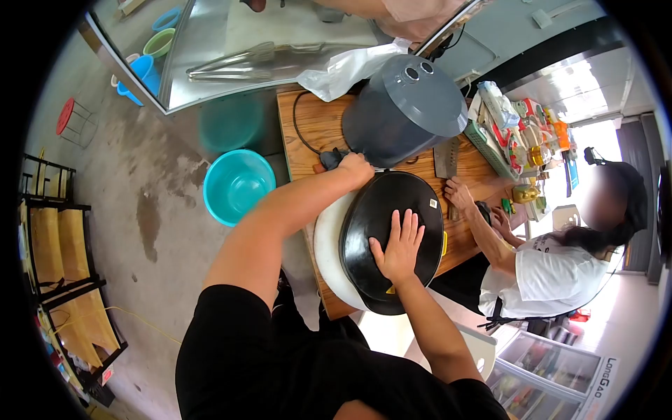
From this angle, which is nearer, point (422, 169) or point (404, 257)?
point (404, 257)

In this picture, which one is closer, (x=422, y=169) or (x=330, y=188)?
(x=330, y=188)

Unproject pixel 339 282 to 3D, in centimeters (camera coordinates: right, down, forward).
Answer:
(-1.8, 17.3, 54.0)

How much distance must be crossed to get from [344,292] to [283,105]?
21.96 inches

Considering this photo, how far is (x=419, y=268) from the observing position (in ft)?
1.896

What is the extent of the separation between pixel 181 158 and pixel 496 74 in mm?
1935

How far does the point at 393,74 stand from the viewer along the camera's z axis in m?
0.363

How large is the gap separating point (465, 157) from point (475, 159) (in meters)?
0.087

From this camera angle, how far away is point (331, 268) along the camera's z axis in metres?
0.538

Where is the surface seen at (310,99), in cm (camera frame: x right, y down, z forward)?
(-10.5, -34.4, 56.9)

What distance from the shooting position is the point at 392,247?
0.455 m

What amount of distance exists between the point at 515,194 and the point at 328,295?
38.96 inches

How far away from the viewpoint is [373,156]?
61.2cm

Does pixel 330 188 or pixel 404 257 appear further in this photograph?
pixel 404 257

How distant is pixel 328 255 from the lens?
0.533m

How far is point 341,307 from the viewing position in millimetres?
566

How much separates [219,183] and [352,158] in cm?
82.4

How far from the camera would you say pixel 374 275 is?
471 millimetres

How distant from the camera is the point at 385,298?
19.17 inches

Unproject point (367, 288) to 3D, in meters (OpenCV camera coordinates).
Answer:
(0.049, 0.168, 0.472)

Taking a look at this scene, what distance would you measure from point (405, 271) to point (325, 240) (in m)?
0.209
